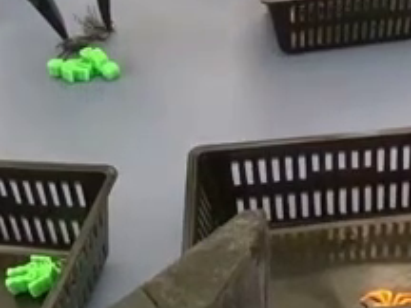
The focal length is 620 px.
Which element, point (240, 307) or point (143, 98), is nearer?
point (240, 307)

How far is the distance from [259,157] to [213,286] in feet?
0.80

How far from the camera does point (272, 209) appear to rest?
33.2 cm

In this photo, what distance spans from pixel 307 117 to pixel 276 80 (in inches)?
1.99

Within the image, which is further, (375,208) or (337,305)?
(375,208)

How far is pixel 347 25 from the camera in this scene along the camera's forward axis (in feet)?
1.48

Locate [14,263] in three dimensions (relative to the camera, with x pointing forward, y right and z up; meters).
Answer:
(0.351, -0.098, -0.057)

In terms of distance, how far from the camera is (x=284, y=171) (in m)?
0.32

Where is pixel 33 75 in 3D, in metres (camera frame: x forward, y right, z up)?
(0.500, -0.127, 0.060)

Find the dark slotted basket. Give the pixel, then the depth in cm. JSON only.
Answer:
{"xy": [358, 181], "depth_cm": 32.0}

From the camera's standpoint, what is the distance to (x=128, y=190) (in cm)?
38.6

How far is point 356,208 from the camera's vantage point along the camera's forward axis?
0.33 m

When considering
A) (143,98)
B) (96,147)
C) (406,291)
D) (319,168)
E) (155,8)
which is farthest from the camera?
(155,8)

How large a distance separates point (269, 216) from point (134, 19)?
27.7cm

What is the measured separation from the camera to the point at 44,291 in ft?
1.08

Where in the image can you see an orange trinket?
(381, 299)

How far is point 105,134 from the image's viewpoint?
433mm

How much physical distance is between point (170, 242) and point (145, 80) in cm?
16.5

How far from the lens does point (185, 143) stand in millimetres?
412
